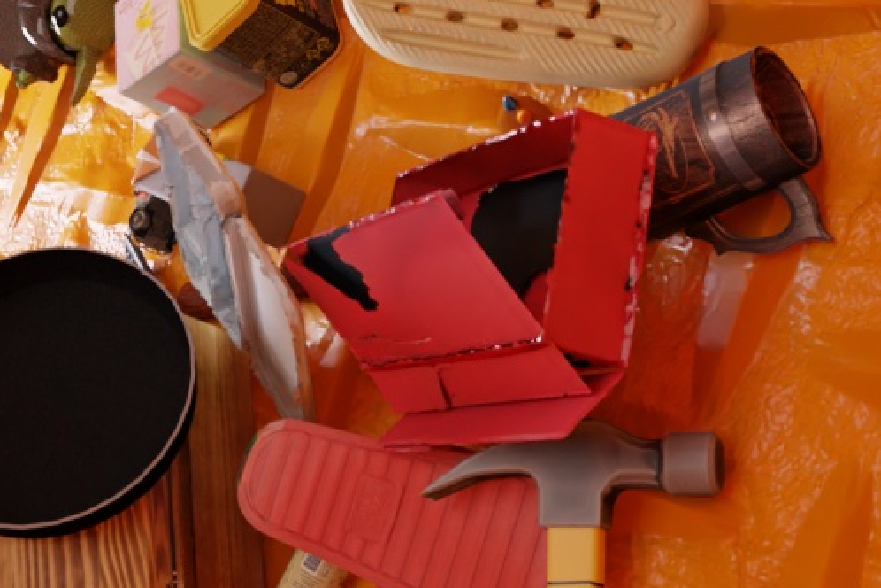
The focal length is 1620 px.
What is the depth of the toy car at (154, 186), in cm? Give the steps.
Endpoints: (165, 112), (159, 256)
Real size ~ 11.7 cm
Size in pixels = sqrt((165 - 159)**2 + (256 - 112)**2) = 144 px
Distance = focal length * real size / size in pixels = 1620 * 11.7 / 144 = 131.6 cm
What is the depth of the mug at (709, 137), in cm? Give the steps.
Endpoints: (713, 65), (766, 254)
Real size ~ 11.1 cm
Size in pixels = sqrt((766 - 713)**2 + (254 - 65)**2) = 196 px
Distance = focal length * real size / size in pixels = 1620 * 11.1 / 196 = 91.7 cm
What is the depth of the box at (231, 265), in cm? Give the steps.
Endpoints: (156, 121), (313, 412)
Real size ~ 22.1 cm
Size in pixels = sqrt((313 - 156)**2 + (412 - 121)**2) = 331 px
Distance = focal length * real size / size in pixels = 1620 * 22.1 / 331 = 108.2 cm
